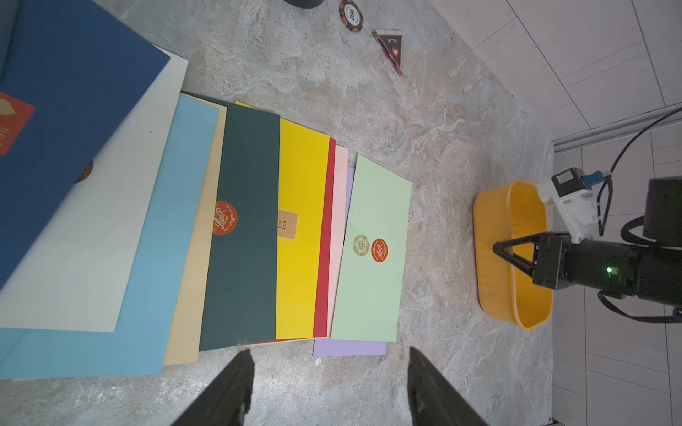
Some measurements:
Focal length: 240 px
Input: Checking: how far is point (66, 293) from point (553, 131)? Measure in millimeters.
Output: Approx. 999 millimeters
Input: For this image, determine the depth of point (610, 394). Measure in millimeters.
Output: Approx. 553 millimeters
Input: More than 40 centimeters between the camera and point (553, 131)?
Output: Yes
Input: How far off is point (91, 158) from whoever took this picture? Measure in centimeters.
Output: Approx. 17.5 centimeters
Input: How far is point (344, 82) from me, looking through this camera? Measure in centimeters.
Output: Approx. 31.1 centimeters
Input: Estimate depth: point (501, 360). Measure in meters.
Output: Approx. 0.469 meters
